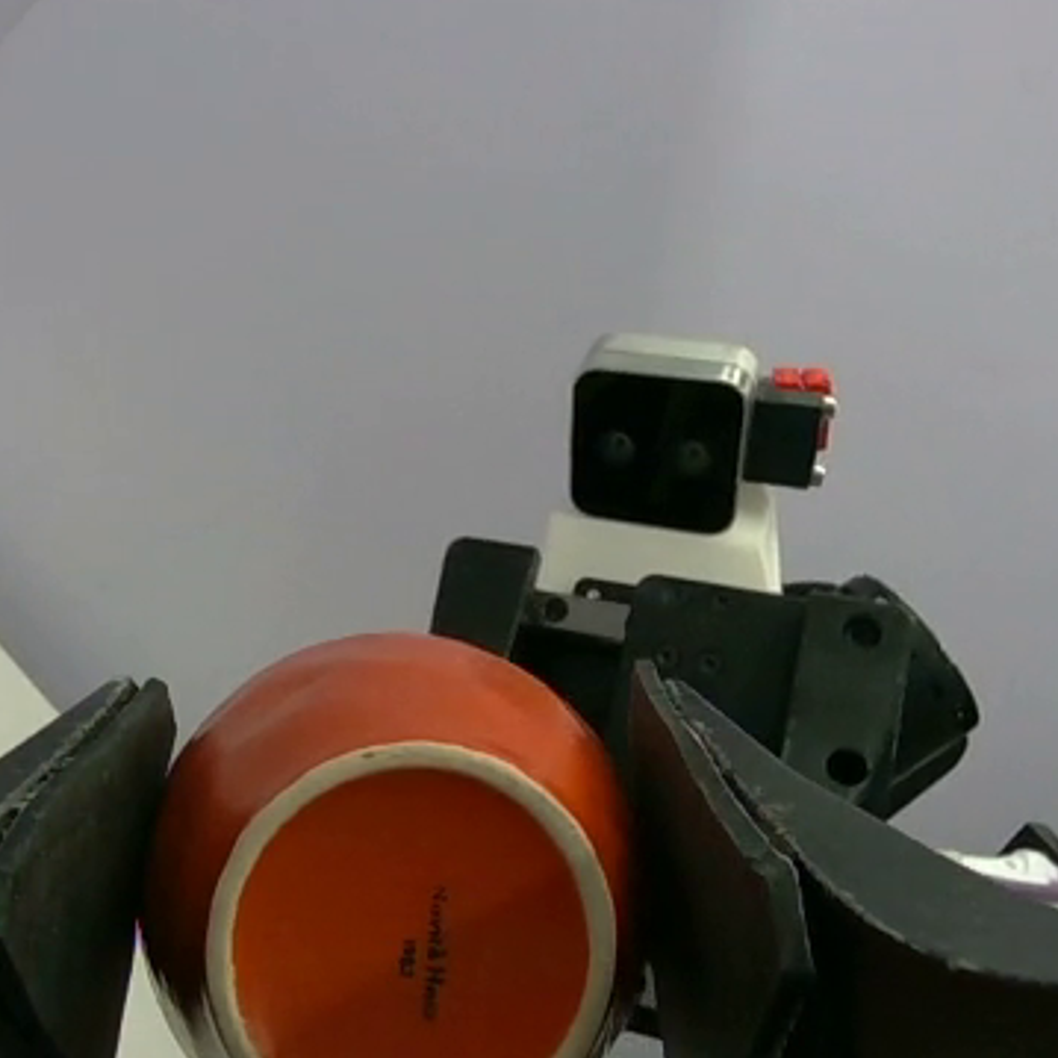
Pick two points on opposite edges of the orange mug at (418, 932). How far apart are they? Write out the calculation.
Real span ≈ 5.1 cm
Edge pixels: (166, 1012), (630, 866)
Apparent span = √((630 − 166)² + (1012 − 866)²) = 486 px
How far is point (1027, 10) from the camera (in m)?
0.716
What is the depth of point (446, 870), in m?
0.110
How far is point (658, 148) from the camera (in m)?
0.760
